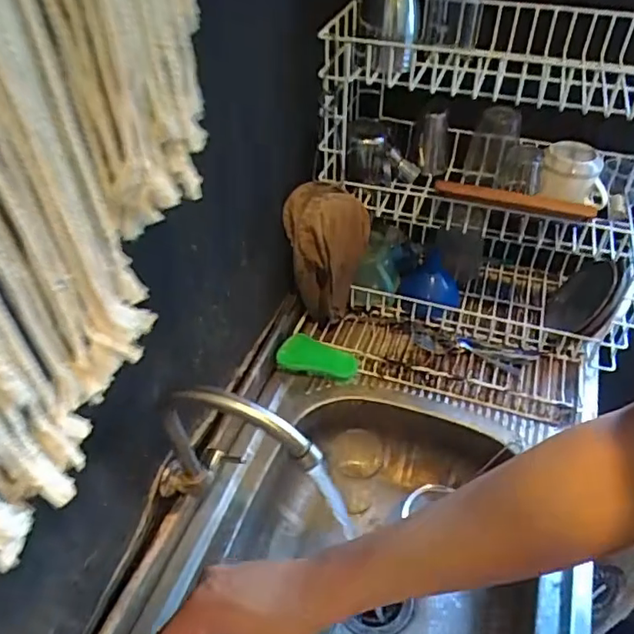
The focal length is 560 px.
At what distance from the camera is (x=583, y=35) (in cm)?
78.6

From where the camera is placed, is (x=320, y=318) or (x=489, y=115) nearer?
(x=489, y=115)

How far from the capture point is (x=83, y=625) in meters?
0.55

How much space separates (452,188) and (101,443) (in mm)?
513

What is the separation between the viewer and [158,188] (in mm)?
362

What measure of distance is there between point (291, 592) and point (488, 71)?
0.65m

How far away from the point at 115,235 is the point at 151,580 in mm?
451

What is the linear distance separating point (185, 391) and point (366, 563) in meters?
0.20

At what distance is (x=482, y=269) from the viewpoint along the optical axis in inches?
41.04

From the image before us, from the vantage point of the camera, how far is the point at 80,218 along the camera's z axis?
0.33 metres

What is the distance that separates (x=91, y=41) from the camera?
305 mm

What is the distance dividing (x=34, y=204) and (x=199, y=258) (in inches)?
12.25

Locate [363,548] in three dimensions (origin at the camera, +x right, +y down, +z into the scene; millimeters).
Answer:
(34, 167, 407)

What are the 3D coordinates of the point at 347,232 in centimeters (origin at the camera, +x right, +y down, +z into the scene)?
(4.6, -12.6, 84.5)

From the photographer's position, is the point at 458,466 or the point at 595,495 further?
the point at 458,466

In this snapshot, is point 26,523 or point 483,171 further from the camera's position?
point 483,171

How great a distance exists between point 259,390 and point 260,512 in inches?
6.92

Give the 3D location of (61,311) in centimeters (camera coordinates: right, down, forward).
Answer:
(-15.4, -0.3, 34.1)

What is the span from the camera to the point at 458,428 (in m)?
0.83

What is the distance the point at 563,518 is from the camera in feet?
1.26

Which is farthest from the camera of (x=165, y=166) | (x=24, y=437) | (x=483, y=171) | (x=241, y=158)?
(x=241, y=158)

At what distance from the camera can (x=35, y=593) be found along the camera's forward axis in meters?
0.47

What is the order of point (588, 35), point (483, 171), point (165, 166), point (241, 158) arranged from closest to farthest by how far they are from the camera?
point (165, 166), point (588, 35), point (483, 171), point (241, 158)
